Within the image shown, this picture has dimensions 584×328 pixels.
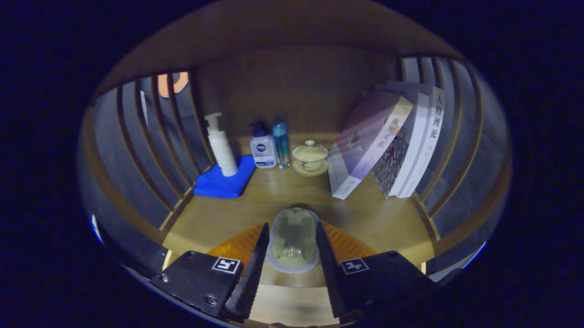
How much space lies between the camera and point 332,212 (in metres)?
0.244

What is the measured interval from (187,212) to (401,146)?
0.457 metres

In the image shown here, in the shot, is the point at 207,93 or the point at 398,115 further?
the point at 207,93

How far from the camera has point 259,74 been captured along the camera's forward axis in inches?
10.71

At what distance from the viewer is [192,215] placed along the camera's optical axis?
24.1 centimetres

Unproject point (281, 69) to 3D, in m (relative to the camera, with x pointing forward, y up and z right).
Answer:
(0.261, 0.251, -0.033)

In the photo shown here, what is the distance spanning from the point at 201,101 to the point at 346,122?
40.5 cm

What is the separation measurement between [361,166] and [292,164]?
0.204 m

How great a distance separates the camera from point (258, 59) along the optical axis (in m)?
0.244

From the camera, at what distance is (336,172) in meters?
0.285

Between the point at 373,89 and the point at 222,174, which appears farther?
the point at 222,174

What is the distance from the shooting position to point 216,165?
38.6 cm

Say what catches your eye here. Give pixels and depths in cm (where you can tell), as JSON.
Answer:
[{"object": "clear domed plastic pack", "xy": [292, 238]}, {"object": "white pump bottle", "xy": [221, 147], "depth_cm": 32.3}, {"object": "blue cloth", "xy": [223, 181], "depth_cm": 31.2}, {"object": "slim blue bottle", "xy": [281, 143], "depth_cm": 33.9}, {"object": "small white bottle", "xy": [263, 150], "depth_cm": 35.3}, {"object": "saucer", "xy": [311, 172], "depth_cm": 33.2}]

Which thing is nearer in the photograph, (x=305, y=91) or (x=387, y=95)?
(x=387, y=95)

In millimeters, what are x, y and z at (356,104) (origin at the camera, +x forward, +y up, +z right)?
(294, 164, 140)

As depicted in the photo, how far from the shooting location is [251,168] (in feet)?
1.214

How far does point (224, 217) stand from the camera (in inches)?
9.62

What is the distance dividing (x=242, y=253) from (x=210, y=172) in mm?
330
